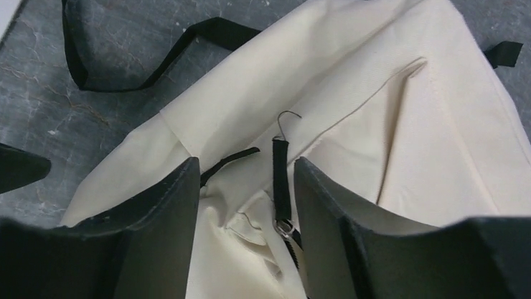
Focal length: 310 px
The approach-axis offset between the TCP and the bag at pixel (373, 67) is 7.8 centimetres.
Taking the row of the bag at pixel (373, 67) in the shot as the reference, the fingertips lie below it.
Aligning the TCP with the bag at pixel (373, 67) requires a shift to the right.
